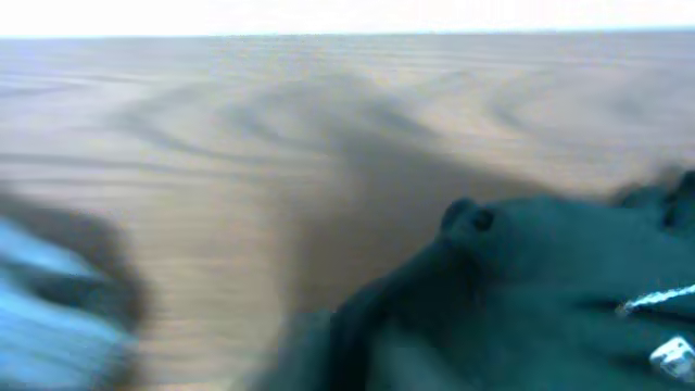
Right now, the dark cloth at (543, 293) is 18.1 cm from the gripper tips.
